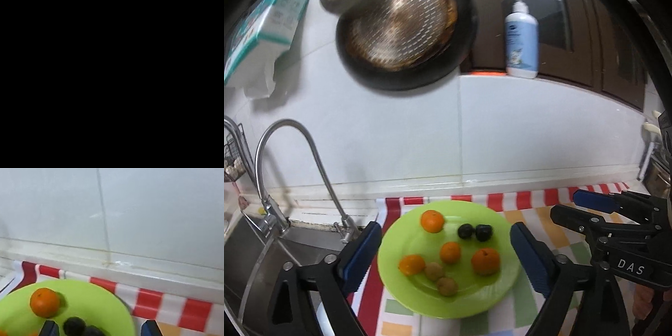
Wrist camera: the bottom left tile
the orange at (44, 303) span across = 4.1cm.
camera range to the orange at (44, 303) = 28.7cm.
